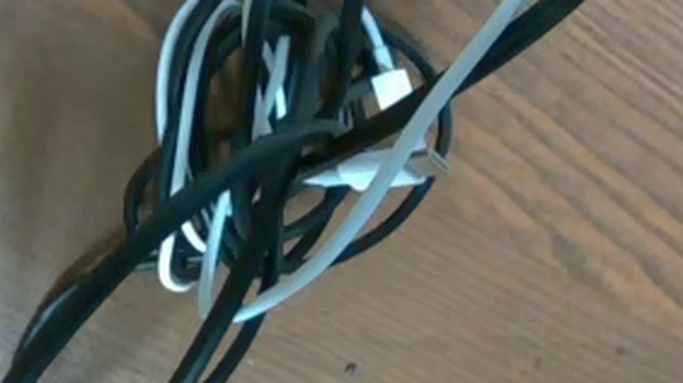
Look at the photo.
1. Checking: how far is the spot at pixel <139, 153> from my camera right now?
Approx. 25.7 cm.
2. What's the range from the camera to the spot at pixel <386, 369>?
Approx. 29.2 cm.
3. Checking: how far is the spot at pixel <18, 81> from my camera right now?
Approx. 24.2 cm.
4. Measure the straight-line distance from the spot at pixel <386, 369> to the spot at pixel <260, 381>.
Approx. 4.8 cm.
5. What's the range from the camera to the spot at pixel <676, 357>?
Approx. 34.8 cm.
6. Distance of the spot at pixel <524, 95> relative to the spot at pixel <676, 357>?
Approx. 12.6 cm.
